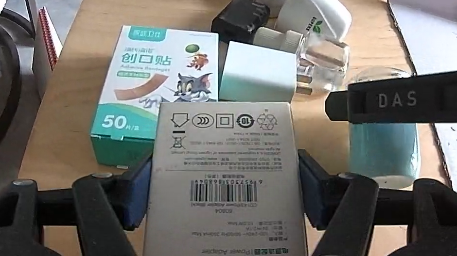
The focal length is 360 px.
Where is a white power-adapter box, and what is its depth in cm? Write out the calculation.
Location: (225, 162)
Edge pixels: (150, 185), (299, 185)
Size in pixels = 299 - 150 = 149 px
Actual size ≈ 5.2 cm
Depth = focal length * actual size / size in pixels = 360 * 5.2 / 149 = 12.6 cm
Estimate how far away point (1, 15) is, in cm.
83.7
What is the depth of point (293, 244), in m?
0.107
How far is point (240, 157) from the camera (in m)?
0.128
